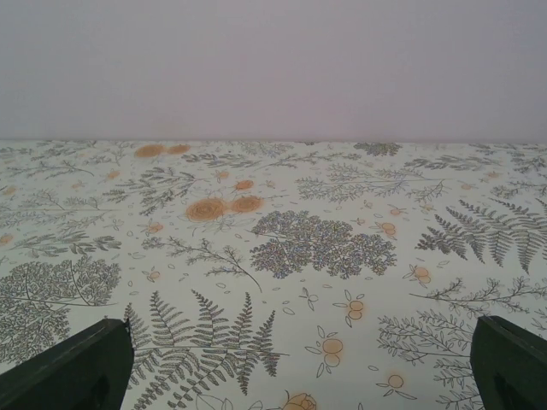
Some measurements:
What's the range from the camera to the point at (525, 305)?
Roughly 23.9 centimetres from the viewpoint.
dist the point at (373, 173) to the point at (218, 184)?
Close to 17.3 centimetres.
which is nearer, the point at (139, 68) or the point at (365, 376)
That would be the point at (365, 376).
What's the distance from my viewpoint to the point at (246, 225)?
Approximately 34.5 centimetres.
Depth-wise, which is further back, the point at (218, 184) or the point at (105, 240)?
Looks like the point at (218, 184).
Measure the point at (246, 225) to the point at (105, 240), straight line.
It's about 13.1 centimetres.
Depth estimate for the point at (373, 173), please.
The depth is 40.2 centimetres.
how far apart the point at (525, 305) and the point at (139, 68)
roughly 48.7 centimetres
